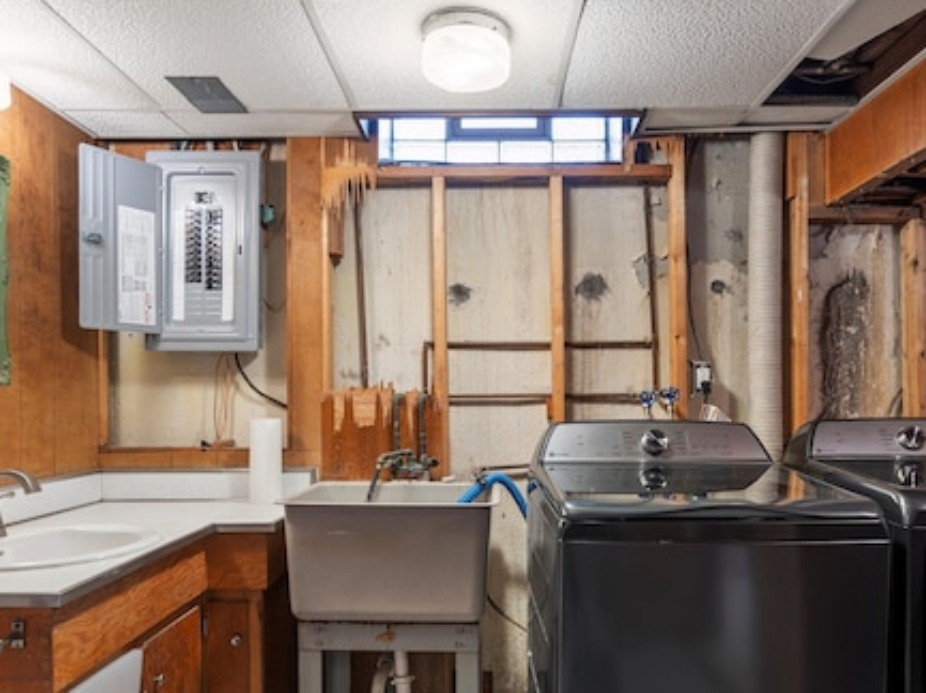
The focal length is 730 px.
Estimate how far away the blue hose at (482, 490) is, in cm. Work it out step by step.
Edges: (457, 498), (528, 514)
Physical size ≈ 23.9 cm
Size in the image = √((528 - 457)² + (514 - 498)²) = 73 px
Distance = focal length · physical size / size in the image = 730 · 23.9 / 73 = 239.0 cm
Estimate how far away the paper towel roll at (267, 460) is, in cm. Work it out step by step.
Edges: (265, 417), (265, 504)
Physical size ≈ 31.4 cm
Size in the image = 504 - 417 = 87 px
Distance = focal length · physical size / size in the image = 730 · 31.4 / 87 = 263.5 cm
